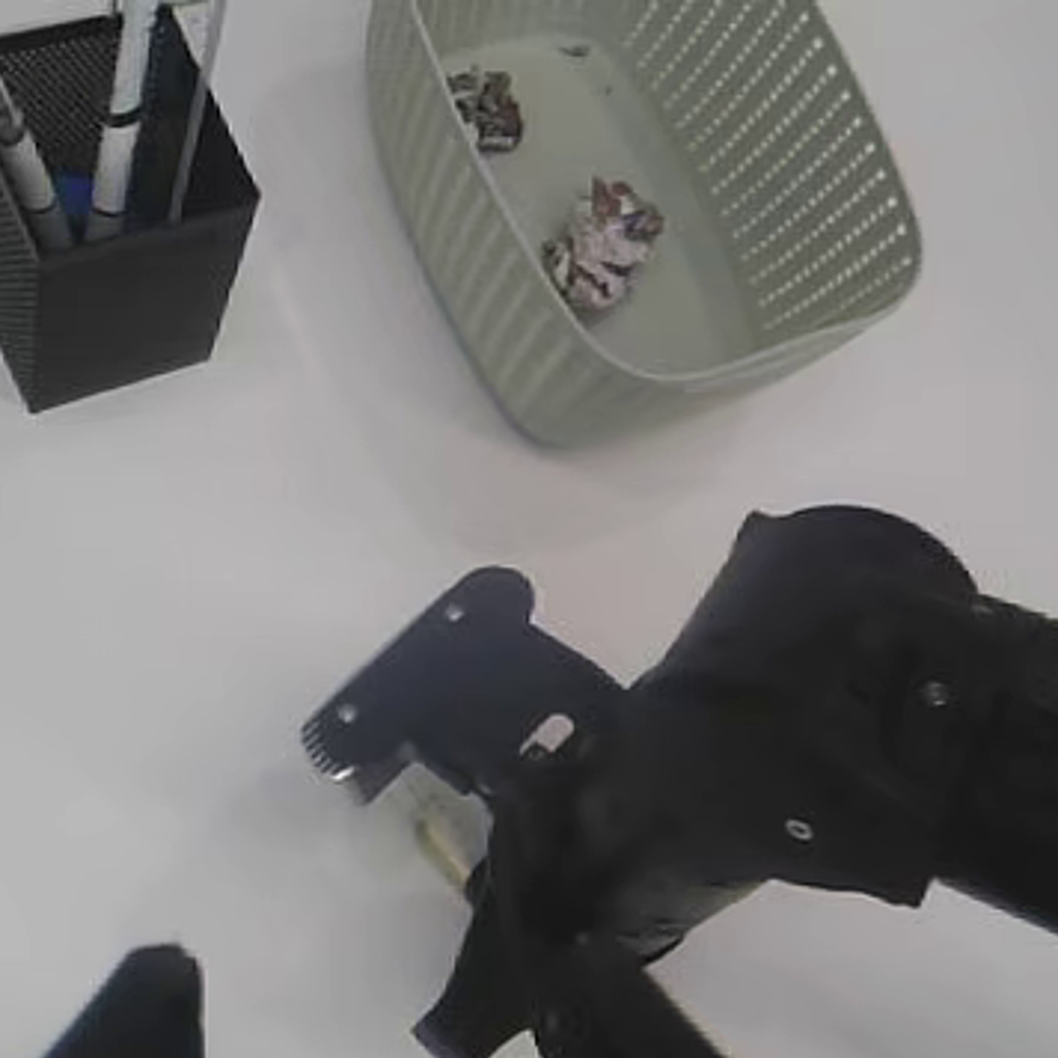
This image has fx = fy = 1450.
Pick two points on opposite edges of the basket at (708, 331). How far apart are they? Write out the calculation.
Actual size ≈ 17.6 cm
Edge pixels: (414, 246), (860, 92)
Size in pixels = √((860 - 414)² + (246 - 92)²) = 472 px
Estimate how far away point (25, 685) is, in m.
0.500
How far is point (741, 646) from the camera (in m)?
0.299
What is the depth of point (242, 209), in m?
0.450
